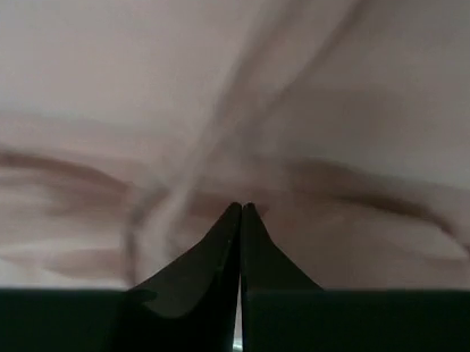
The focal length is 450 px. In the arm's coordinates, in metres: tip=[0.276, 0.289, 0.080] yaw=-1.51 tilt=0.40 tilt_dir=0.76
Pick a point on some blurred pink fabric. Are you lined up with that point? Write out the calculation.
Blurred pink fabric: pixel (408, 53)
Where the gripper would land: (279, 132)
Error right in the image ≈ 0.047 m
Error up in the image ≈ 0.039 m
Image right, in the arm's axes = (cos(yaw), sin(yaw)) = (cos(-1.51), sin(-1.51)) = (0.061, -0.998)
Image up, in the arm's axes = (-sin(yaw), cos(yaw)) = (0.998, 0.061)
Move = error right × image right + error up × image up = 0.047 × (0.061, -0.998) + 0.039 × (0.998, 0.061) = (0.042, -0.045) m
New position = tip + move = (0.276, 0.289) + (0.042, -0.045) = (0.318, 0.244) m
Length of the move = √(0.042² + (-0.045)²) = 0.062 m
Lined up (within 0.02 m)? 0.062 ≥ 0.02, so no
